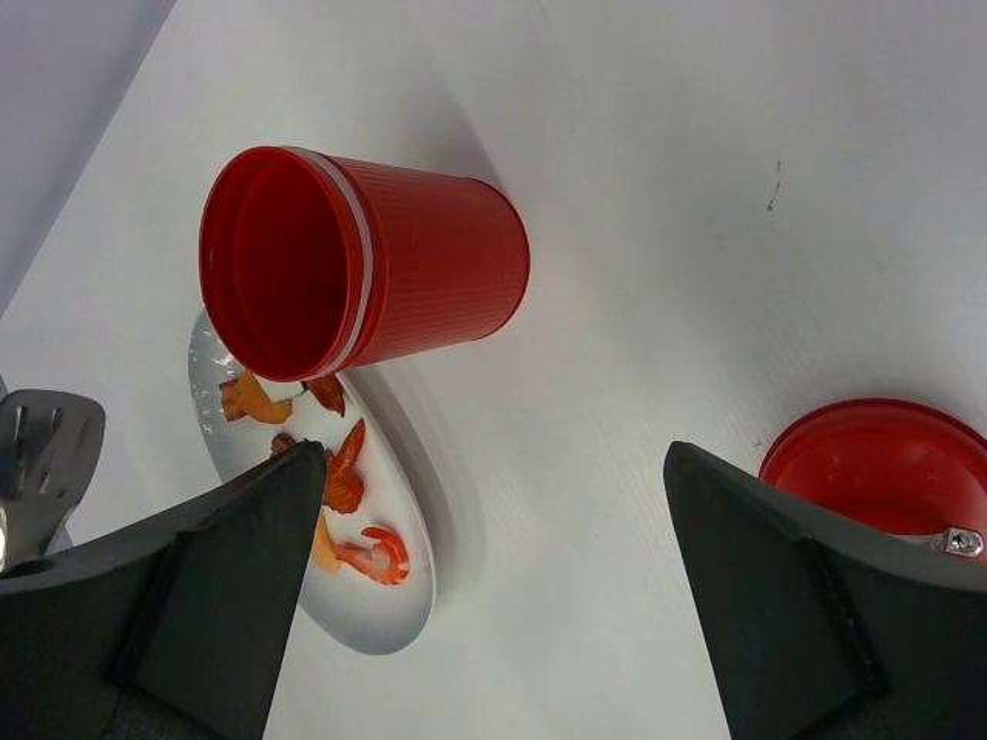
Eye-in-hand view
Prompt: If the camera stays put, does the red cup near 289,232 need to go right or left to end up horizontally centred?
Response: right

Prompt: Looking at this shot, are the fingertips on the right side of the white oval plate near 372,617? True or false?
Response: true

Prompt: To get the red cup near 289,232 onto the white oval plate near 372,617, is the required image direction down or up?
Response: down

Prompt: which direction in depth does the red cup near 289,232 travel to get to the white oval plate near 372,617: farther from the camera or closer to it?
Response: farther

